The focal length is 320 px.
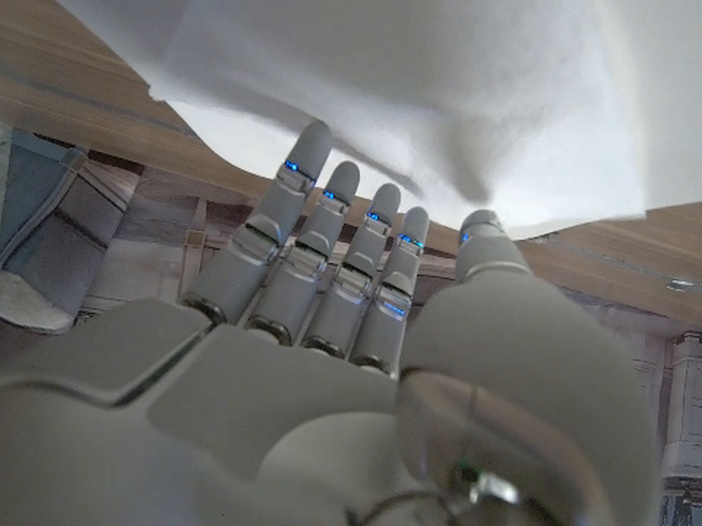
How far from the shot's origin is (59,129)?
0.448m

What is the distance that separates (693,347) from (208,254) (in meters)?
0.942

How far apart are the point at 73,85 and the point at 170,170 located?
0.923 feet

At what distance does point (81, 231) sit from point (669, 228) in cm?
69.0

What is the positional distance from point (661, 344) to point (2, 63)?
0.982 metres

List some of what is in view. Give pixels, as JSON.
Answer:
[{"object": "white paper towel", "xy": [487, 88]}]

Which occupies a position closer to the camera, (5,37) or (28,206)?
(5,37)

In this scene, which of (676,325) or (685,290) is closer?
(685,290)

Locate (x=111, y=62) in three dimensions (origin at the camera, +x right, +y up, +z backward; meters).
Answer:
(-0.134, 0.104, -0.196)

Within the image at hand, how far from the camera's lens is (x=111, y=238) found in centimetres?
54.7

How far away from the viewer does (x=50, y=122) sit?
41.5 centimetres

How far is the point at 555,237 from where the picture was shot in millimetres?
272

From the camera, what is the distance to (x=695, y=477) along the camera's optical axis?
591mm

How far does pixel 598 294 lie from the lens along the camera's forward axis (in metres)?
0.544

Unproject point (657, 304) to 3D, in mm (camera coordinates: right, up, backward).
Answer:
(485, -61, -482)

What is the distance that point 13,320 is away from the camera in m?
0.499

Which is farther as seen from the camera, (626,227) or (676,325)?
(676,325)

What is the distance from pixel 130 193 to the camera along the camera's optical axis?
551mm
